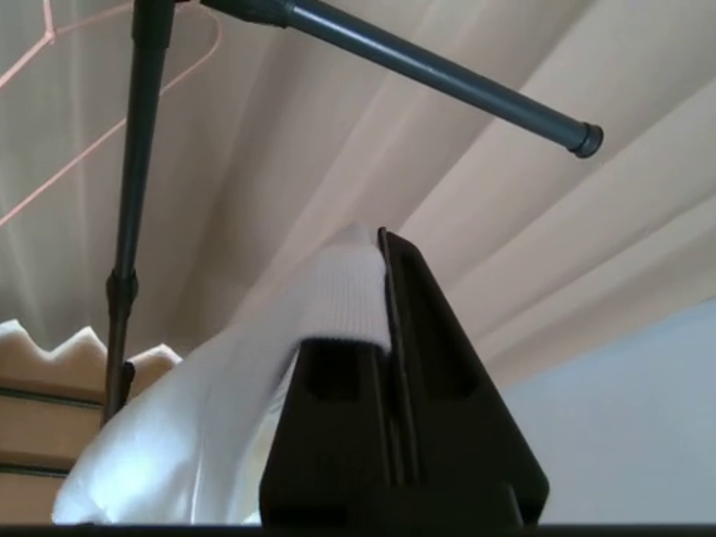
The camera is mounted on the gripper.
The difference in camera distance, point (490,337) minus point (334,121), is 54 centimeters.
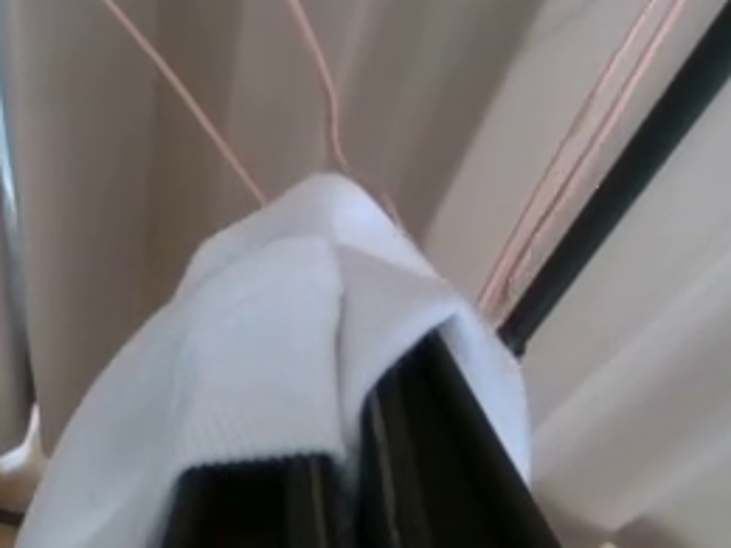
The difference in camera distance, point (569,425) minus point (240,68), is 40 centimeters.
